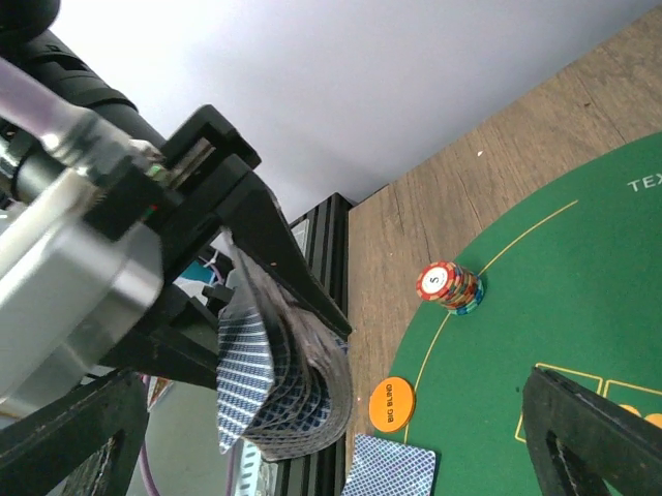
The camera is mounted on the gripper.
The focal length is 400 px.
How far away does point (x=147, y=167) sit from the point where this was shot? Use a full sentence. In this image, the depth of point (x=147, y=167) is roughly 3.4 inches.
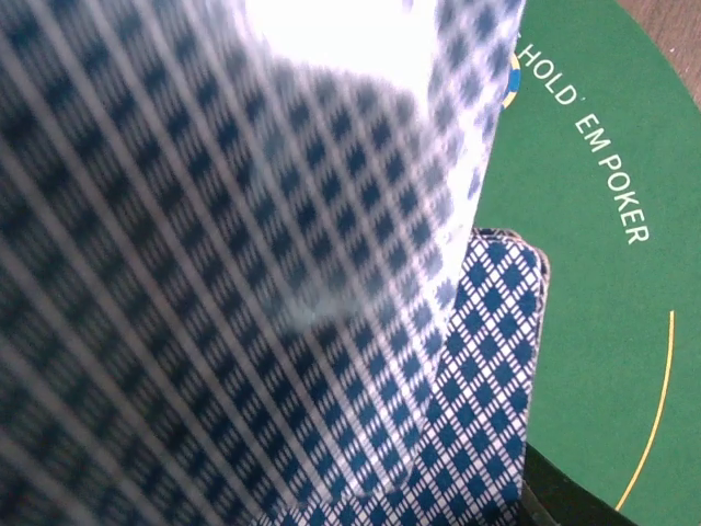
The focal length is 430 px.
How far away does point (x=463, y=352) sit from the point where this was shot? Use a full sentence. In this image, the depth of point (x=463, y=352) is roughly 2.1 inches.
